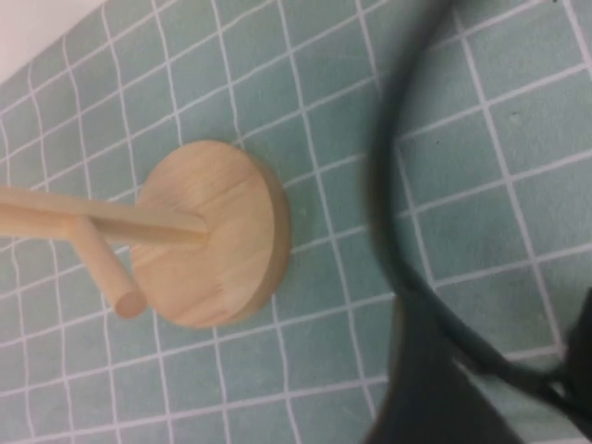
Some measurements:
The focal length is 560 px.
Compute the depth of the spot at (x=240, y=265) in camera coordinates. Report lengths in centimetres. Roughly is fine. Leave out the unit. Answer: 33
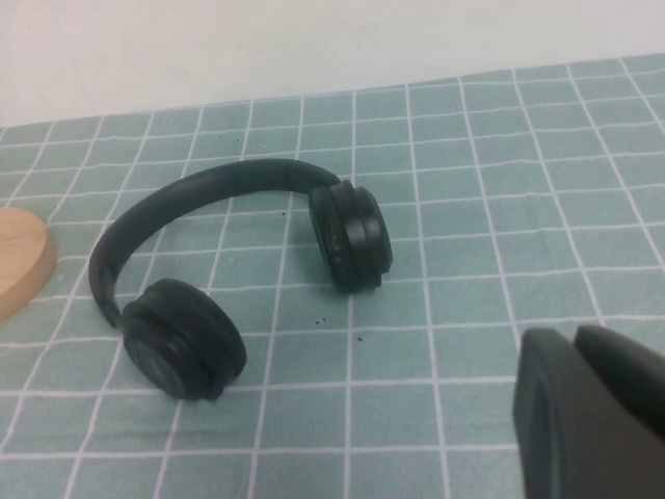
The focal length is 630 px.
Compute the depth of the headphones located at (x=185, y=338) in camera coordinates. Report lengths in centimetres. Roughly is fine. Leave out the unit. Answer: 32
